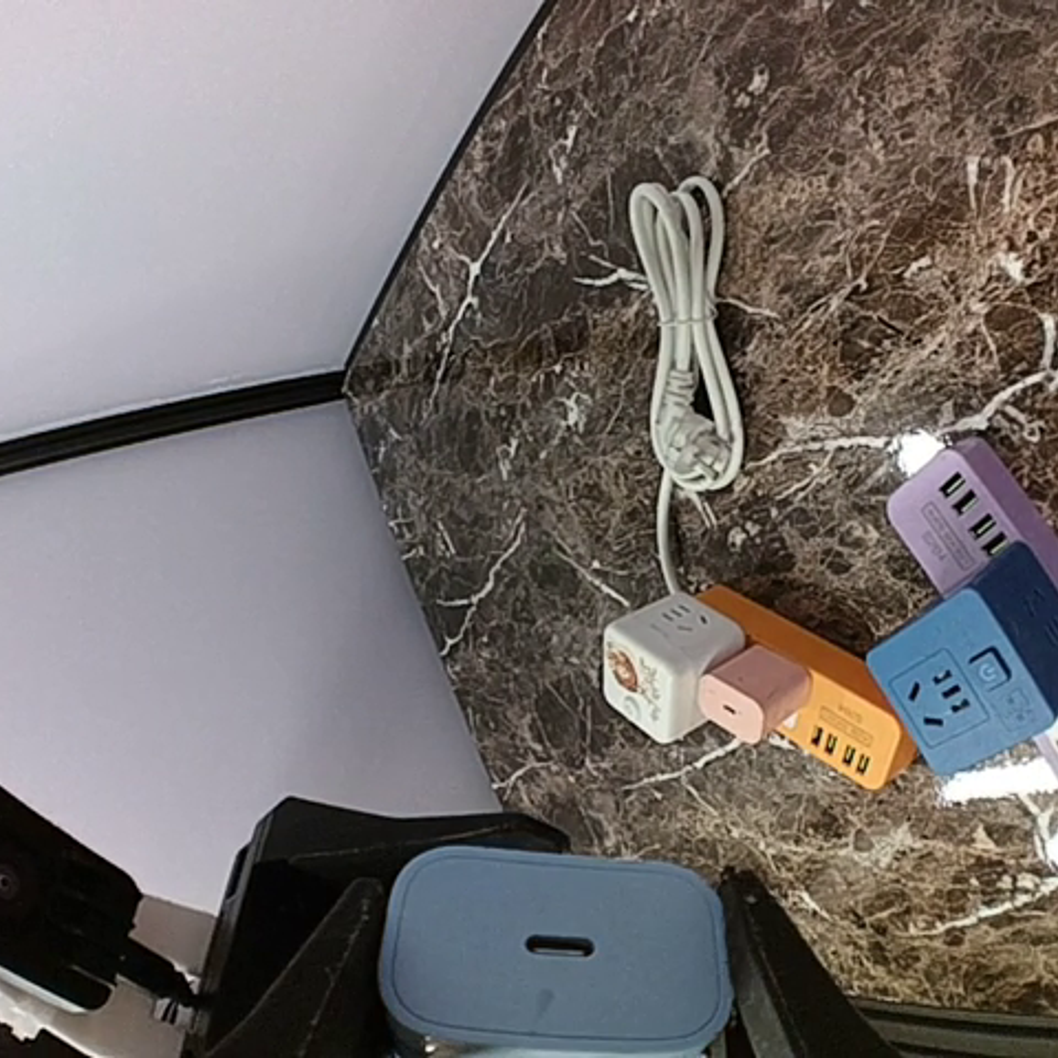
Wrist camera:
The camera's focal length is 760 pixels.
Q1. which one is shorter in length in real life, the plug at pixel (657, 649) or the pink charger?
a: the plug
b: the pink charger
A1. b

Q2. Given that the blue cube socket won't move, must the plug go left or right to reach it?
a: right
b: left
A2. a

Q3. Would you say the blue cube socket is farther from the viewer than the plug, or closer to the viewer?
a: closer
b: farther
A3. a

